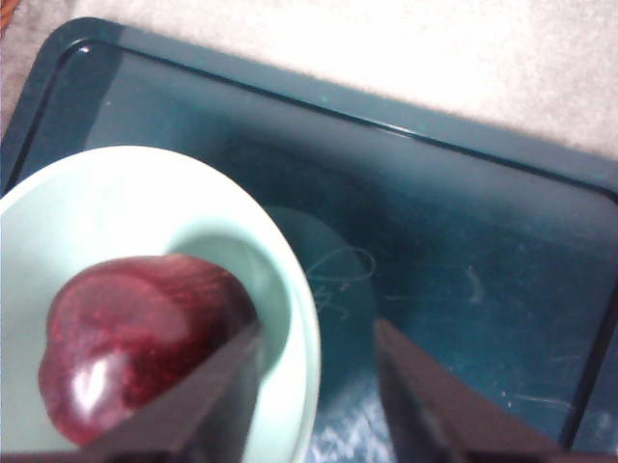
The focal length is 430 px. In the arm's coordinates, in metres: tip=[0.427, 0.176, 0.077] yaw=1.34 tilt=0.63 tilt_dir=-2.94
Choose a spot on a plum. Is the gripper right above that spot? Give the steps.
Plum: pixel (136, 338)
Where the gripper would land: (320, 334)
Error right in the image: about -0.044 m
Error up in the image: about -0.001 m
Image right, in the arm's axes = (cos(yaw), sin(yaw)) = (cos(1.34), sin(1.34)) = (0.229, 0.973)
Image up, in the arm's axes = (-sin(yaw), cos(yaw)) = (-0.973, 0.229)
Move = error right * image right + error up * image up = -0.044 * (0.229, 0.973) + (-0.001) * (-0.973, 0.229) = (-0.009, -0.043) m
New position = tip + move = (0.427, 0.176) + (-0.009, -0.043) = (0.418, 0.133) m
Distance to move = sqrt((-0.009)^2 + (-0.043)^2) = 0.044 m
Lined up (within 0.02 m)? 0.044 >= 0.02, so no
